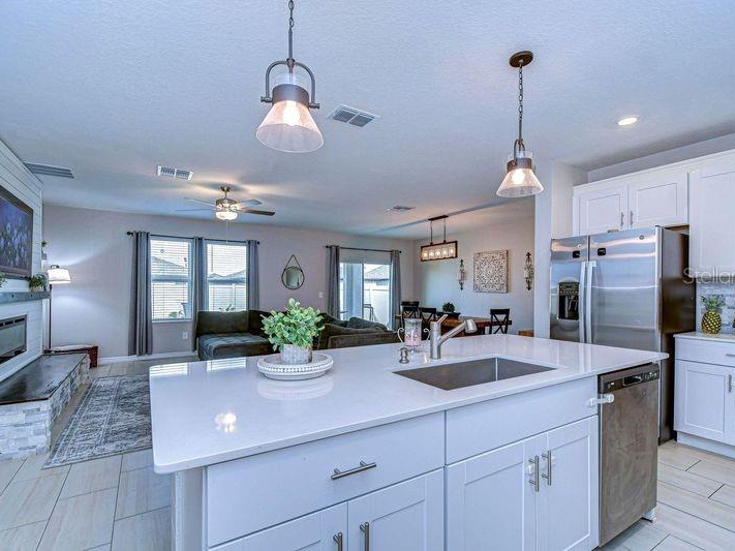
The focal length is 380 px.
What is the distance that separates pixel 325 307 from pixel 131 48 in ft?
22.2

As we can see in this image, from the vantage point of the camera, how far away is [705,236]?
3153mm

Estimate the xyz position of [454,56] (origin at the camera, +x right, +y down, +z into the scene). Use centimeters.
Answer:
(48, -122, 210)

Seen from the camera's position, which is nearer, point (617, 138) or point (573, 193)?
point (617, 138)

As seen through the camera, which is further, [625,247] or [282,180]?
[282,180]

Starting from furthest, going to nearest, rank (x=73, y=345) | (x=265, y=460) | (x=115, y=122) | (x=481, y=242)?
(x=481, y=242) > (x=73, y=345) > (x=115, y=122) > (x=265, y=460)

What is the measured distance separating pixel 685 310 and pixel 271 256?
6.67 meters

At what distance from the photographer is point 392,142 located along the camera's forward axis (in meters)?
3.36

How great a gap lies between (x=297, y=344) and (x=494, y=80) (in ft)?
6.52

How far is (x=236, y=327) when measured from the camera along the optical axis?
22.2ft

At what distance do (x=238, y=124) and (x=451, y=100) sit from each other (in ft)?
5.47

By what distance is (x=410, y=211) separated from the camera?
6.26 metres

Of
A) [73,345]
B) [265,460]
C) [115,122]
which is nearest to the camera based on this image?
[265,460]

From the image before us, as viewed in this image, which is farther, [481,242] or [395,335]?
[481,242]

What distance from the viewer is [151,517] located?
2.19m

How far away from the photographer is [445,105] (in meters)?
2.68

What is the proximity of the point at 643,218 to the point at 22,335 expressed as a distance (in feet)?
20.4

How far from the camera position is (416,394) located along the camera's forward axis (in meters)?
1.41

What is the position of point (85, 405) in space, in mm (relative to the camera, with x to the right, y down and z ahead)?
(-3027, 1396, 4038)

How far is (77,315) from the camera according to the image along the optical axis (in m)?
6.16

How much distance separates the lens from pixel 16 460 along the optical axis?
2863 mm

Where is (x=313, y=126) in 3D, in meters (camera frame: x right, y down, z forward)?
(-0.20, -0.57, 1.43)

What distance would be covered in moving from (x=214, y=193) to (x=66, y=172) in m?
1.60
